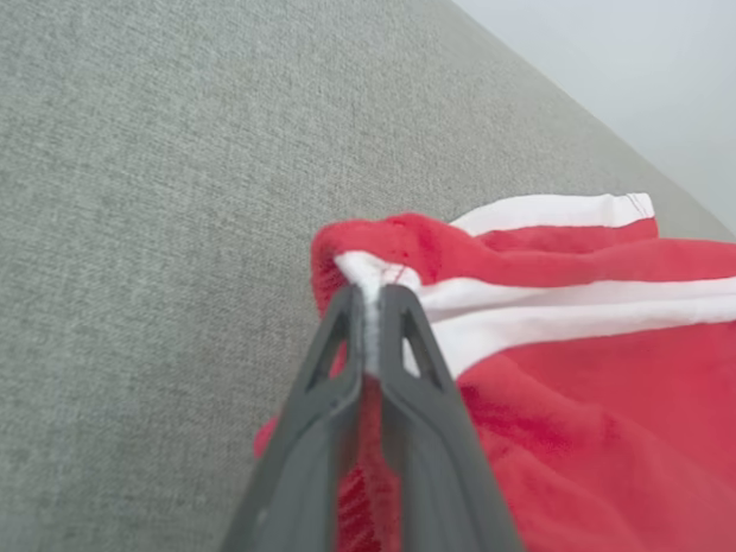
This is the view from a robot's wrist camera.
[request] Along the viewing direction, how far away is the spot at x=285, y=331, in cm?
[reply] Approx. 14.8 cm
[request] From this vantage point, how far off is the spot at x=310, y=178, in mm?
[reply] Approx. 176 mm
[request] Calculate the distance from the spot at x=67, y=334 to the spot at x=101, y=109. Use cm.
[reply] Approx. 5.8 cm
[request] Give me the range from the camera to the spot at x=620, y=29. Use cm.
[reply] Approx. 51.3 cm
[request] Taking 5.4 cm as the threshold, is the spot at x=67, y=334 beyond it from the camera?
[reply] Yes
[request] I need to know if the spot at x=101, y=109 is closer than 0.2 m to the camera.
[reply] Yes
